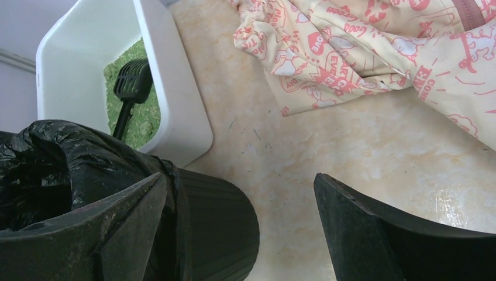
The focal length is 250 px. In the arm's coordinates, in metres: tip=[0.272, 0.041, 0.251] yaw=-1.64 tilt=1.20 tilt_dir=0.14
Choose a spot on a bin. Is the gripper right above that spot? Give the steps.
Bin: at (199, 222)
Spot straight below the gripper: (327, 198)
Error right in the image ~ -0.097 m
Error up in the image ~ -0.029 m
Image right, in the arm's axes = (cos(yaw), sin(yaw)) = (cos(-1.64), sin(-1.64)) = (-0.069, -0.998)
Image up, in the arm's axes = (-sin(yaw), cos(yaw)) = (0.998, -0.069)
Move = error right * image right + error up * image up = -0.097 * (-0.069, -0.998) + (-0.029) * (0.998, -0.069) = (-0.022, 0.099) m
Target = tip + move = (0.272, 0.041) + (-0.022, 0.099) = (0.250, 0.140) m
Distance to move = sqrt((-0.022)**2 + 0.099**2) = 0.101 m
Lined up (within 0.02 m)? 0.101 >= 0.02, so no
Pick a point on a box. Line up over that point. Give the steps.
Box: at (175, 87)
Spot straight below the gripper: (327, 198)
Error right in the image ~ -0.189 m
Error up in the image ~ 0.165 m
Image right, in the arm's axes = (cos(yaw), sin(yaw)) = (cos(-1.64), sin(-1.64)) = (-0.069, -0.998)
Image up, in the arm's axes = (-sin(yaw), cos(yaw)) = (0.998, -0.069)
Move = error right * image right + error up * image up = -0.189 * (-0.069, -0.998) + 0.165 * (0.998, -0.069) = (0.178, 0.177) m
Target = tip + move = (0.272, 0.041) + (0.178, 0.177) = (0.450, 0.218) m
Distance to move = sqrt(0.178**2 + 0.177**2) = 0.251 m
Already lined up (within 0.02 m)? 0.251 >= 0.02, so no
